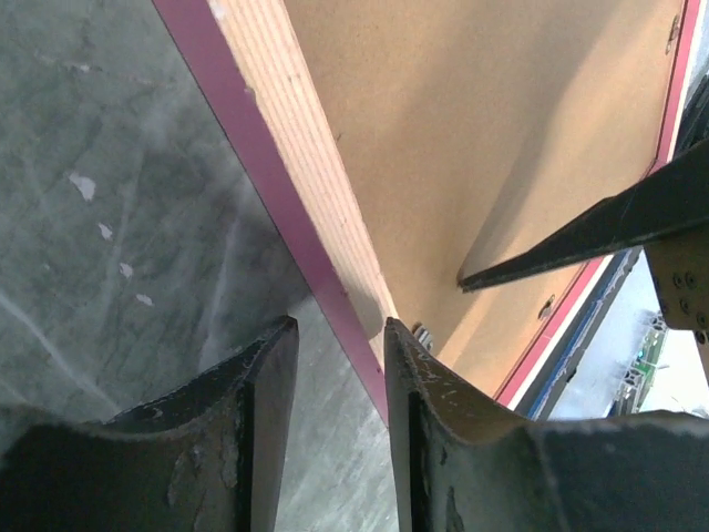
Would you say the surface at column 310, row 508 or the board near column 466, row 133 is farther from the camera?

The surface at column 310, row 508

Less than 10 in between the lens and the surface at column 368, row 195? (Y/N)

Y

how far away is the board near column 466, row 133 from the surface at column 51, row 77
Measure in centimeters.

Approximately 13.0 cm

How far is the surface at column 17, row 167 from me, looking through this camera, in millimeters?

Approximately 86 mm

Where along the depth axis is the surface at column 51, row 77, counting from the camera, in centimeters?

Approximately 8.5 cm

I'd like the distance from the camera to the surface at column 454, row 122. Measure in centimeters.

Approximately 16.5 cm

